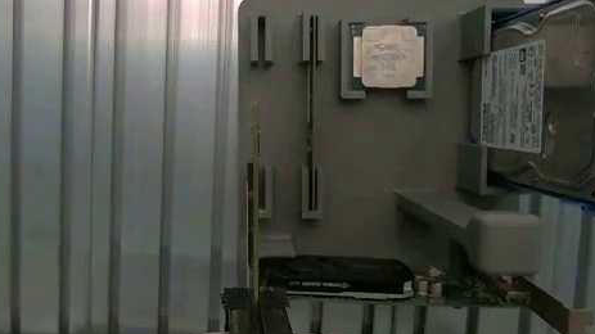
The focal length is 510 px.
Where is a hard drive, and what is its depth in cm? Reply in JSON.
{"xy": [557, 84], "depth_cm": 25.6}
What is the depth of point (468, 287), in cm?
32.4
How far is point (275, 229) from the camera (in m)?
0.37
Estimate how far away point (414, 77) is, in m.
0.35
